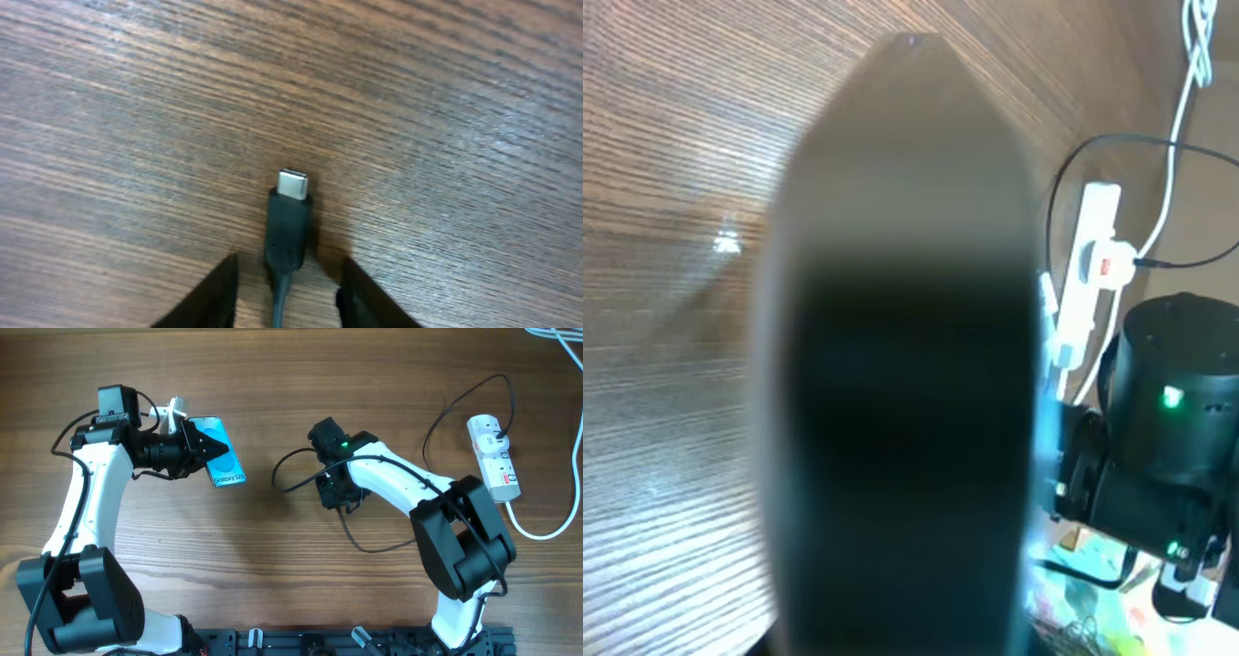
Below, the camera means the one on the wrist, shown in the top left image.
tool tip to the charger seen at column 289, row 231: 2.0 centimeters.
